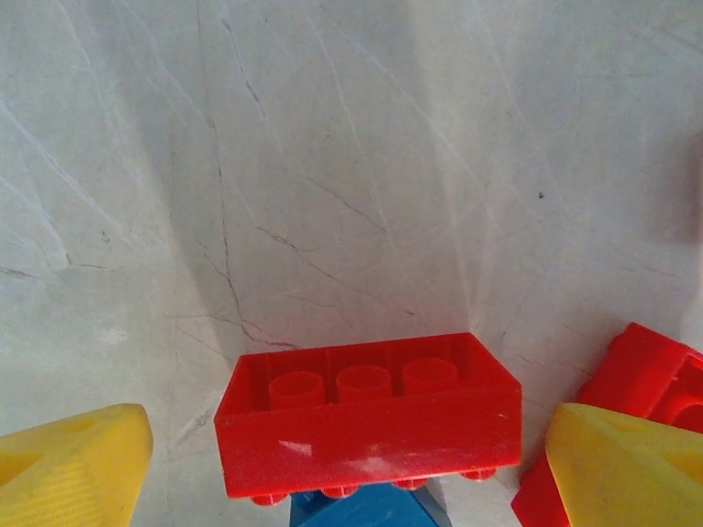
Q: distance from camera to the red lego near [368, 417] in inches? Round it. Spell it out.
A: three inches
